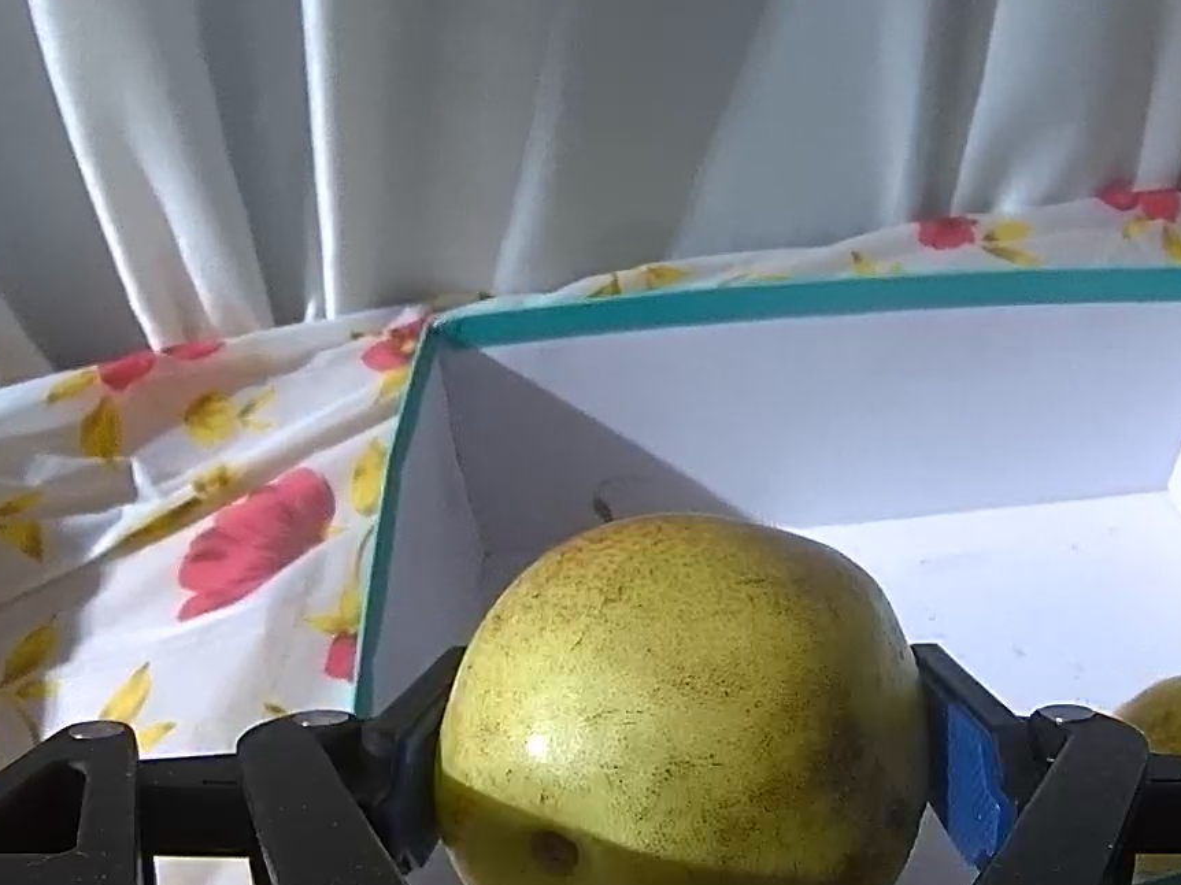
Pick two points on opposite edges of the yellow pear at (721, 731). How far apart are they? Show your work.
True size: about 5.6 cm
Edge pixels: (439, 725), (927, 736)
Apparent size = sqrt((927 - 439)^2 + (736 - 725)^2) = 488 px
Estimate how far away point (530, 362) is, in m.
0.330
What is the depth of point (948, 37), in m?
0.494
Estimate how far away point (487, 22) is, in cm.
41.5
